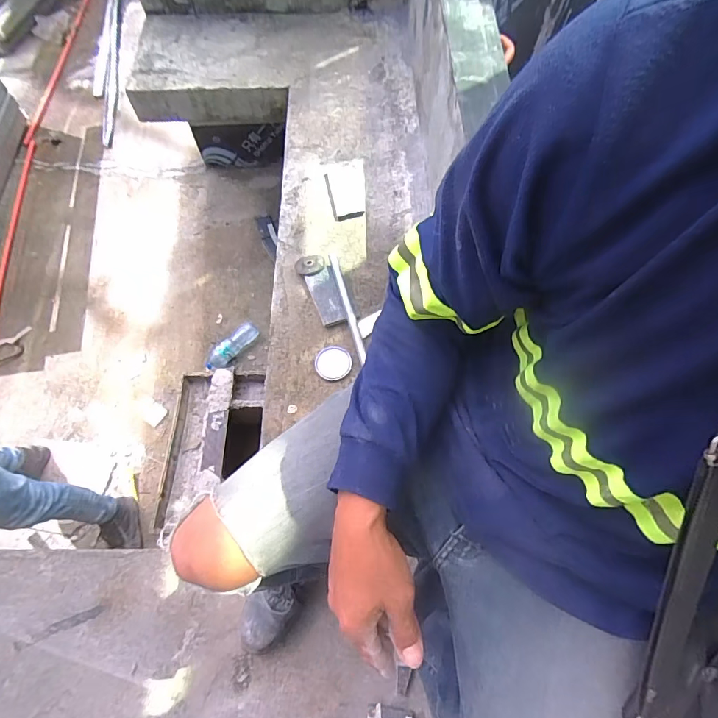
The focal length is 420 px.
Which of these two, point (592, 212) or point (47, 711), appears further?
point (47, 711)

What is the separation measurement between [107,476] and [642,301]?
75.23 inches

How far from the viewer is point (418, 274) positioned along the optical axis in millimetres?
371

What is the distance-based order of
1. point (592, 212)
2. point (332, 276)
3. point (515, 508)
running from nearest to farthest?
point (592, 212), point (515, 508), point (332, 276)

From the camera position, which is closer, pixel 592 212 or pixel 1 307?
pixel 592 212

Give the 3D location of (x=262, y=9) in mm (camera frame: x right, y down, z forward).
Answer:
(-396, -1441, 1751)

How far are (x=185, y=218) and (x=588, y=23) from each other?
2378 mm

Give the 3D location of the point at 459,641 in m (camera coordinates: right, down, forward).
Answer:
(0.102, 0.287, 0.430)

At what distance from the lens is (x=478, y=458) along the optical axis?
0.420 meters

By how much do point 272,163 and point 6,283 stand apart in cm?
146.7

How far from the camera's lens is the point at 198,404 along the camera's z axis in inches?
57.25

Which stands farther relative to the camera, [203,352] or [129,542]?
[203,352]

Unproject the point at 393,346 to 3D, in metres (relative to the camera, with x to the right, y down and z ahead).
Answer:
(0.033, -0.012, 0.404)

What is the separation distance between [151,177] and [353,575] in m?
2.579

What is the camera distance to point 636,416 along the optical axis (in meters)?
0.252

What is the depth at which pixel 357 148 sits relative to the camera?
138.6cm

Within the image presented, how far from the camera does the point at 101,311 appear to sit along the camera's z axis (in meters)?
2.010

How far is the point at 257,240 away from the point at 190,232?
386mm

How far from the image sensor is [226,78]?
1.555m

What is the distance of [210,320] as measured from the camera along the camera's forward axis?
6.418 feet

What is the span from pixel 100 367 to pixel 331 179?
52.32 inches

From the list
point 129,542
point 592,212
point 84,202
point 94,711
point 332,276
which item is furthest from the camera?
point 84,202

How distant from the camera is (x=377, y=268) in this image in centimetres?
118.7
